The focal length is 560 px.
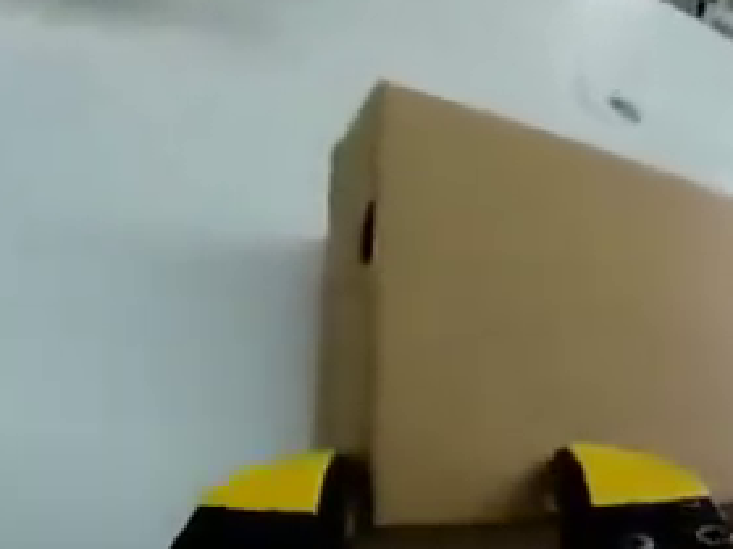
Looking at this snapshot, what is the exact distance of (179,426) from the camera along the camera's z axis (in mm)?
192

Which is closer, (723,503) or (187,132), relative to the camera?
(723,503)

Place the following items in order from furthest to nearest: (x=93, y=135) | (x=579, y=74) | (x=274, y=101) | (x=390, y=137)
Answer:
1. (x=579, y=74)
2. (x=274, y=101)
3. (x=93, y=135)
4. (x=390, y=137)

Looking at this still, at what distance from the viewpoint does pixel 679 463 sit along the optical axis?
4.88 inches

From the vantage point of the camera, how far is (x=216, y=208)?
0.259 m

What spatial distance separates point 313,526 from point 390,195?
9.1cm

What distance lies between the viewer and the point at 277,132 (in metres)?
0.304

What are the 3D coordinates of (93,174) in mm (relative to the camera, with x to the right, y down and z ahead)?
(-136, -44, 247)

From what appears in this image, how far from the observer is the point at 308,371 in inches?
8.74

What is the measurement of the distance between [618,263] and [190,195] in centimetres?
19.5

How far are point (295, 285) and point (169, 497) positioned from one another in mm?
109

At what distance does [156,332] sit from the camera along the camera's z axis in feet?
0.695

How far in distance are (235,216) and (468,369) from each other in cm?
16.6

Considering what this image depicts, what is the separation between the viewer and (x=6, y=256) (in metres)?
0.206

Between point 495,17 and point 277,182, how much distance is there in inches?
14.17

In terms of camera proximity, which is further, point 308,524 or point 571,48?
point 571,48

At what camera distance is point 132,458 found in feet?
0.586

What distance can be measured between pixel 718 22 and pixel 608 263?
10.322ft

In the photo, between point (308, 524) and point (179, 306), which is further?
point (179, 306)

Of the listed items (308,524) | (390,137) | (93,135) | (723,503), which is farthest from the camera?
(93,135)

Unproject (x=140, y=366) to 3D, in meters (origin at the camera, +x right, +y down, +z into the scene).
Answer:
(-0.088, 0.037, 0.201)

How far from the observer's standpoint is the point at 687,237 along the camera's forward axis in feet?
0.570

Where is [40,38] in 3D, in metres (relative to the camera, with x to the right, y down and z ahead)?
(-0.220, -0.142, 0.294)
